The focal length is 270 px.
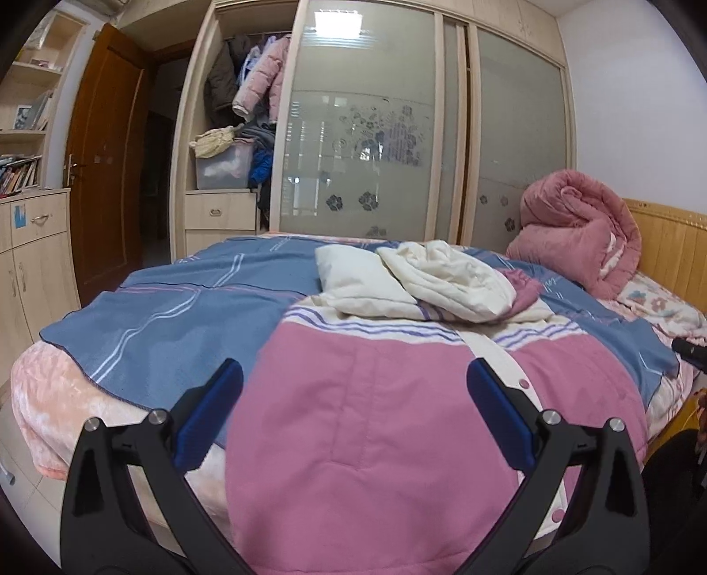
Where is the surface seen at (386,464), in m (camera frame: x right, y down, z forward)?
(0.025, 0.141, 0.176)

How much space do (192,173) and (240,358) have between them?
146.4 centimetres

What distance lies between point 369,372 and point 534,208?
125.2 centimetres

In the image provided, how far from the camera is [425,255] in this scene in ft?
1.678

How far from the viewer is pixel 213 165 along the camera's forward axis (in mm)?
1253

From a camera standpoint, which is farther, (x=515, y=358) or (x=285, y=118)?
(x=285, y=118)

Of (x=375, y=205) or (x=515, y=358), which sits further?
(x=375, y=205)

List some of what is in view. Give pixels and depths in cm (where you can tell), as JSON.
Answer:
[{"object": "pink jacket", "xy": [376, 420], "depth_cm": 21.0}, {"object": "bed", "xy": [53, 398]}, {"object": "blue blanket", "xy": [177, 300], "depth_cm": 38.7}]

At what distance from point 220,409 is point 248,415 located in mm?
132

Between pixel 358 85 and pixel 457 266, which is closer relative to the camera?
pixel 457 266

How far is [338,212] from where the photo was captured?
4.342 ft

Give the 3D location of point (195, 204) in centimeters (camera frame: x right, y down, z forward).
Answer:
(-88.3, -43.6, 128.7)

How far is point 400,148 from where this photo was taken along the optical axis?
4.085ft

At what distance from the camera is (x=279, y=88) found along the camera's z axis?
114.7 centimetres

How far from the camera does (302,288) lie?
1.669 feet

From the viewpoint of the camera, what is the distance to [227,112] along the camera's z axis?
1223 mm

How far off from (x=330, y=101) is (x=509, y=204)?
1.145 meters

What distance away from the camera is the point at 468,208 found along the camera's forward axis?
136.2cm
